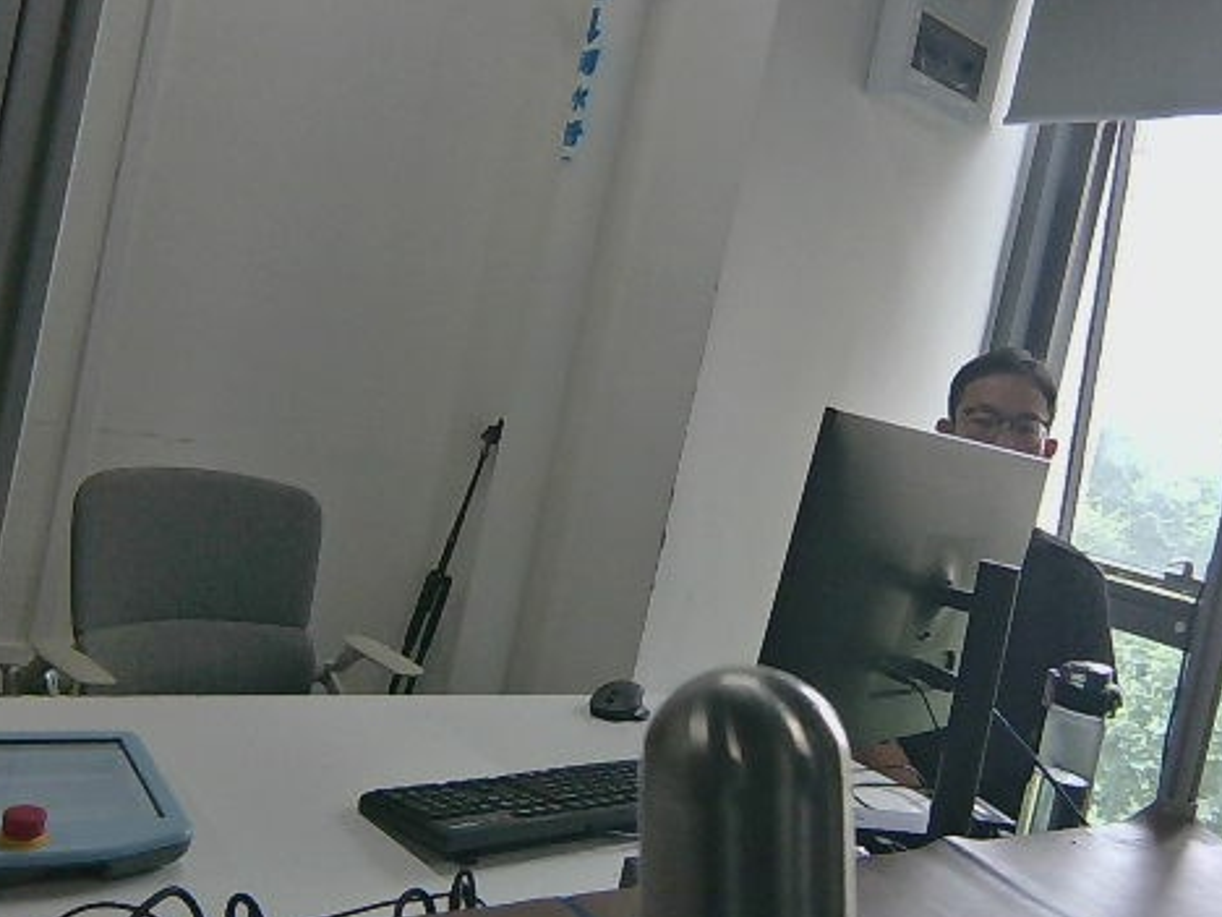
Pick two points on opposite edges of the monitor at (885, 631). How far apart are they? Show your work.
Actual size ≈ 32.1 cm
Endpoints: (855, 748), (937, 435)
Size in pixels = √((937 - 855)² + (748 - 435)²) = 324 px
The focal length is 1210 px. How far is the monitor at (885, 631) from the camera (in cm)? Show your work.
Distance = focal length · actual size / size in pixels = 1210 · 32.1 / 324 = 119.9 cm
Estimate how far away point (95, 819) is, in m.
0.935
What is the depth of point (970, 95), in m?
2.779
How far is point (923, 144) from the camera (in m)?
2.780
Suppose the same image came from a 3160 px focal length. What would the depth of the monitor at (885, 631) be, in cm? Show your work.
Distance = focal length · actual size / size in pixels = 3160 · 32.1 / 324 = 313.1 cm
